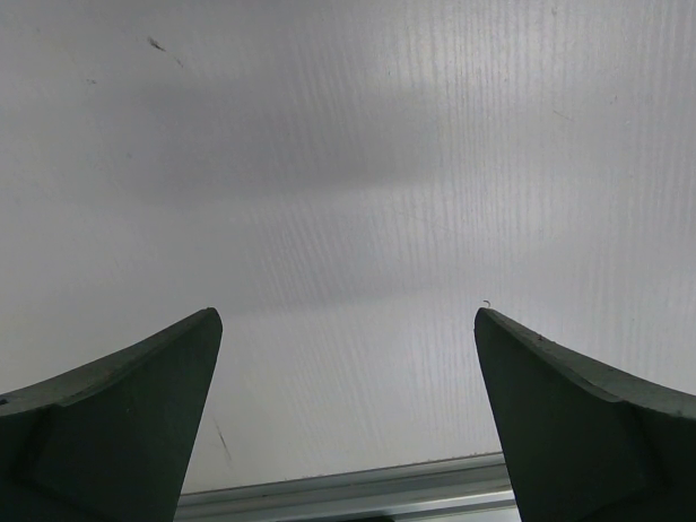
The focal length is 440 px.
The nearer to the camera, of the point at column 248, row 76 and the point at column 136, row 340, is the point at column 248, row 76.
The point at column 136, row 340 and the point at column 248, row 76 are 6.2 in apart.
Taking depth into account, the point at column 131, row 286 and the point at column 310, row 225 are 4.0 in apart.
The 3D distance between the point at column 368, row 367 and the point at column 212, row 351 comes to 5.2 in.
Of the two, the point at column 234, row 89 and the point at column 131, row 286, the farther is the point at column 131, row 286.
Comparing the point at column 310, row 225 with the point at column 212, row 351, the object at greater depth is the point at column 310, row 225.
